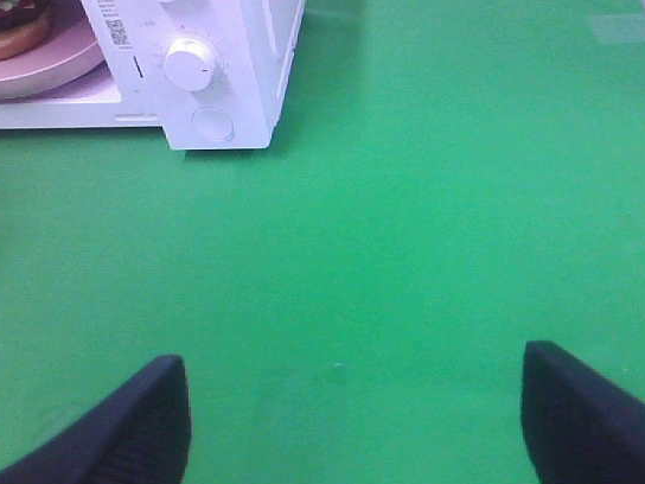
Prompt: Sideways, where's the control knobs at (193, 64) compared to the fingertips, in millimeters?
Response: From here, 108 mm left.

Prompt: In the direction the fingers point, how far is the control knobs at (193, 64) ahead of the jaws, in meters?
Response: 0.367 m or so.

